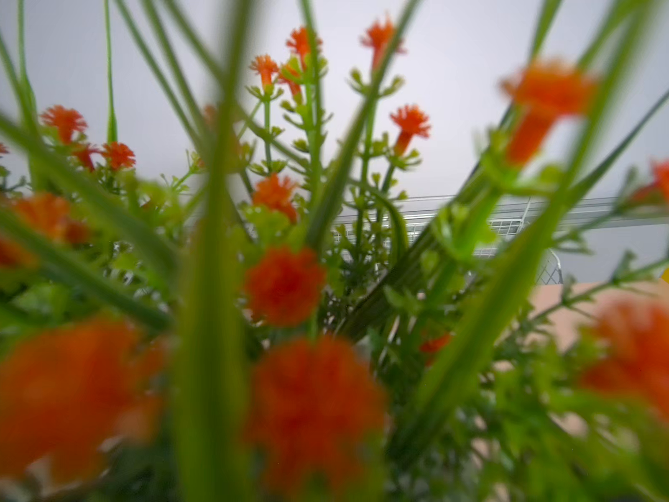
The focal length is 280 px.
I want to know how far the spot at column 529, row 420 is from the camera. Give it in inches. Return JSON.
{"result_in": 3.0}
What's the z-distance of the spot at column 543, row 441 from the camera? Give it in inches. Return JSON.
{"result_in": 2.8}
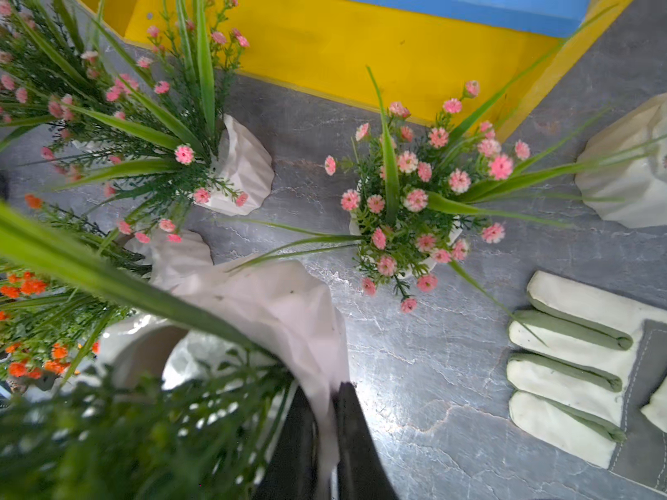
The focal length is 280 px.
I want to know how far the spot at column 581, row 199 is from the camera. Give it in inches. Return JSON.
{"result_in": 10.5}
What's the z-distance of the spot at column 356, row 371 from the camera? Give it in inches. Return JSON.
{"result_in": 11.6}
